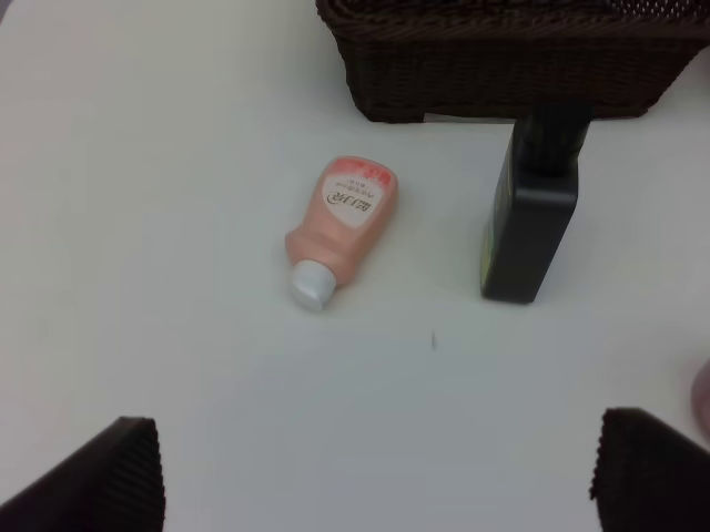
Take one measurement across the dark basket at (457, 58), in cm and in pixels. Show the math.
True span ~ 24.3 cm
Edges: (345, 61), (688, 61)
Span in the image = 688 - 345 = 343 px
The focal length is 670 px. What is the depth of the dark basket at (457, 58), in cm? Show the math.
Depth = focal length * true span / span in the image = 670 * 24.3 / 343 = 47.5 cm
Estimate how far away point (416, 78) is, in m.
0.484
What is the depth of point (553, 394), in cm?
39.9
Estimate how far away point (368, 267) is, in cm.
44.7
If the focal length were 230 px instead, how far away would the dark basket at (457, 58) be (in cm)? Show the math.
Depth = focal length * true span / span in the image = 230 * 24.3 / 343 = 16.3 cm
